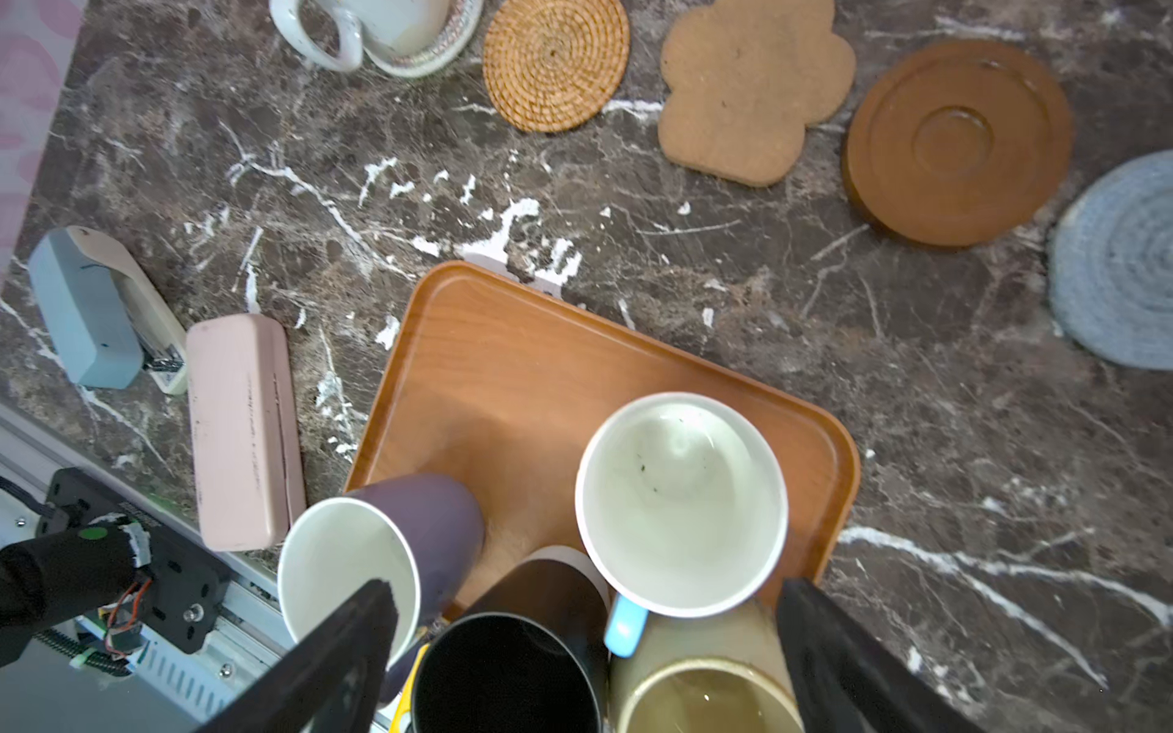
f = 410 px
Say which is nearer to the lens: the orange-brown tray at pixel x=507, y=355 or the light blue mug at pixel x=682, y=501.
light blue mug
Which sits in front relative to the camera, the marble table at pixel x=889, y=444 or the pink case at pixel x=245, y=431?
marble table
How long is the pink case at pixel x=245, y=431 please, in m? Just the number.
0.162
What's the depth of the black mug at pixel x=507, y=660 in this frame, in m? Just the number.
0.233
Guess how far the lavender mug at pixel x=413, y=527 is from the lens. In m, please. Just the number.
0.218
